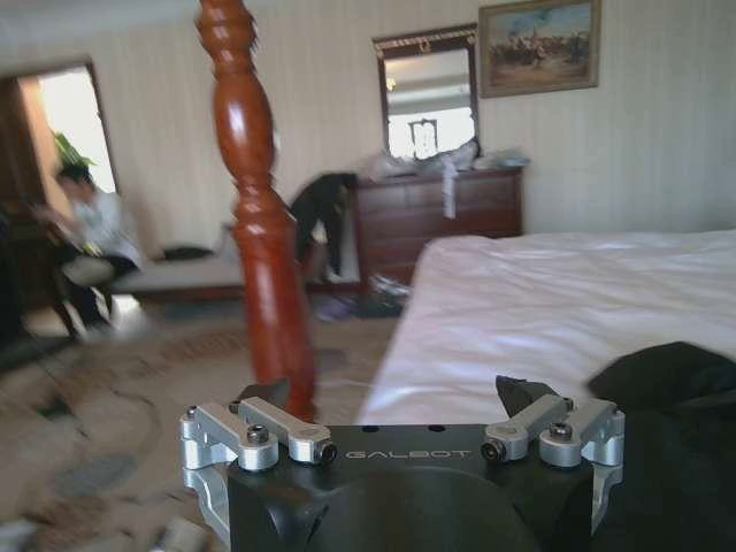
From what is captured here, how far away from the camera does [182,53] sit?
3630 millimetres

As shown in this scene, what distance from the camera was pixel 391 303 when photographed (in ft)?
10.225

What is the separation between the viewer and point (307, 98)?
355.4cm

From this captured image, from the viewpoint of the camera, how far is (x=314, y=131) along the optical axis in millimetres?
3603

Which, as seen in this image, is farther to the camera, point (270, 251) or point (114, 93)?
point (114, 93)

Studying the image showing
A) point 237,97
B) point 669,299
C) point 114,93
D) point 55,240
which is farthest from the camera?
point 114,93

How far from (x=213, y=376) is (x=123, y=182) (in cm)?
256.1

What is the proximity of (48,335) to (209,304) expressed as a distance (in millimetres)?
1135

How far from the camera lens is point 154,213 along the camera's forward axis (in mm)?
3978

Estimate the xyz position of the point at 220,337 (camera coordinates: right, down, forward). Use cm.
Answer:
(-95.9, 35.5, 290.5)

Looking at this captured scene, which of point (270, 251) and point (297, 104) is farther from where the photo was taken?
point (297, 104)

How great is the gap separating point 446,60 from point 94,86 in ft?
9.618

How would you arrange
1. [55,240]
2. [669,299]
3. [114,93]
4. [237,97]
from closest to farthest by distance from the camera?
[237,97], [669,299], [55,240], [114,93]

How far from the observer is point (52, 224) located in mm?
2914

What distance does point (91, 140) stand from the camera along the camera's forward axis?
13.058 feet

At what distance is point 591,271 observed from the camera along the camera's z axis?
103.7 centimetres

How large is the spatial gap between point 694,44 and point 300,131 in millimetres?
2853

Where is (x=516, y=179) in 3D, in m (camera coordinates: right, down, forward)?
(0.975, -0.678, 3.004)

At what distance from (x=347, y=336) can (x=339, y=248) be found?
594 millimetres

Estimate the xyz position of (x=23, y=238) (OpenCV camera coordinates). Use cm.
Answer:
(-209.6, -26.4, 272.4)

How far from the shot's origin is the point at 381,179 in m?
3.155

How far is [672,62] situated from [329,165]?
254.7 centimetres

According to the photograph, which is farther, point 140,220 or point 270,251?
point 140,220
